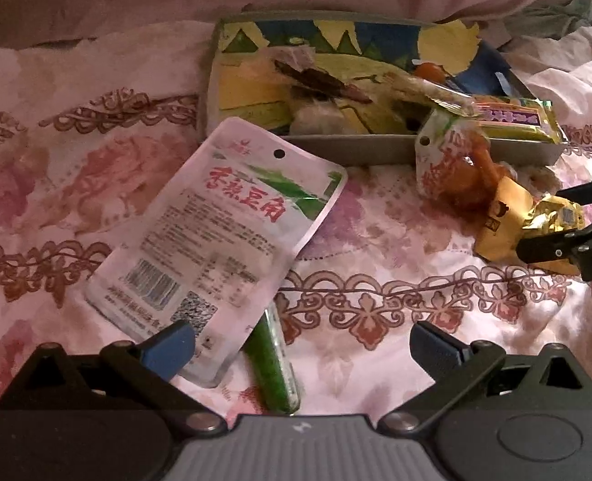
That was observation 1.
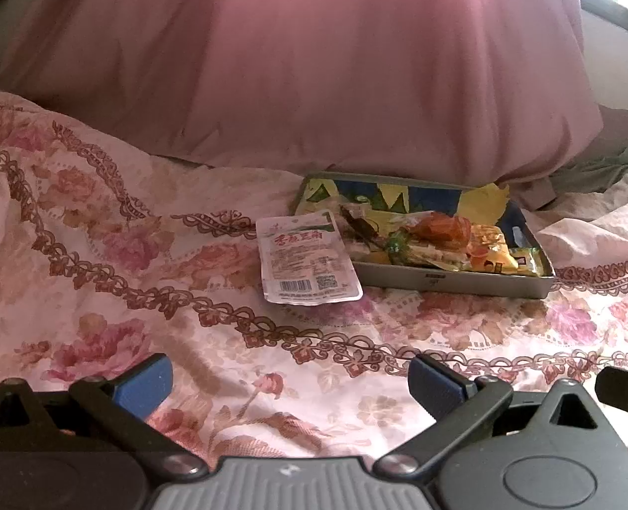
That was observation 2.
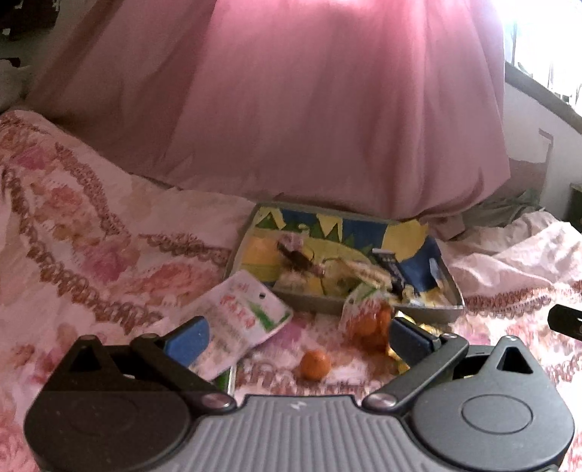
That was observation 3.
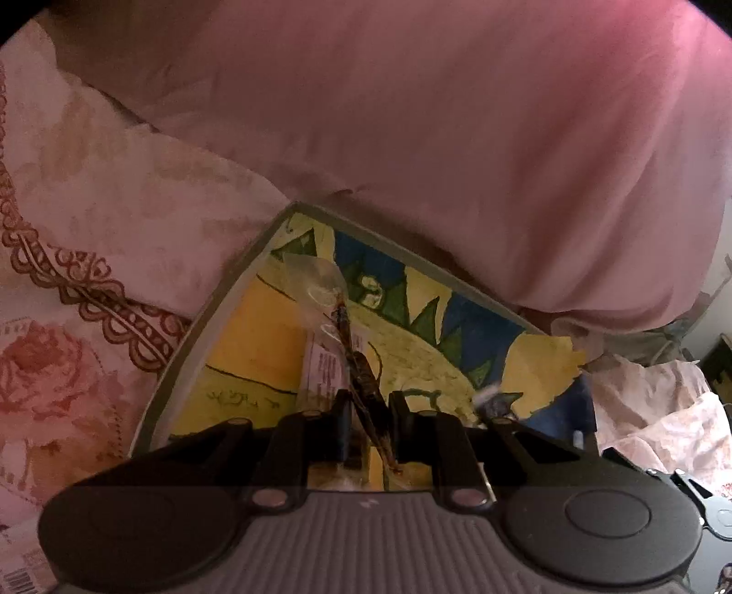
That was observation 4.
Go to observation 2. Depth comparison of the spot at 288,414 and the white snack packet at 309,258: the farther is the white snack packet at 309,258.
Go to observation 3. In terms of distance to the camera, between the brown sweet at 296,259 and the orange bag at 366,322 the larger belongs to the brown sweet.
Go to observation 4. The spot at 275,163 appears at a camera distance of 37.3 centimetres.
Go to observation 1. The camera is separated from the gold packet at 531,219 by 20.4 centimetres.
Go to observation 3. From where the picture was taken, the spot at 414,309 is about 34.9 centimetres away.
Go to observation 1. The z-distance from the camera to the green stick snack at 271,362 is 16.0 centimetres.
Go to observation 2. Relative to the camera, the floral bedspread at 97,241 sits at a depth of 44.7 centimetres.
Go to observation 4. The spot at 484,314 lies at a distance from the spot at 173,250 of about 29.6 centimetres.
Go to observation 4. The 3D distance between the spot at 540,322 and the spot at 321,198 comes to 36.1 centimetres.
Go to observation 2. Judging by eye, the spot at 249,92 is 75.2 centimetres from the camera.
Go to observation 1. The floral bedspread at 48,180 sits 24.3 centimetres from the camera.
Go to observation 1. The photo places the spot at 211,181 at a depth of 20.6 centimetres.
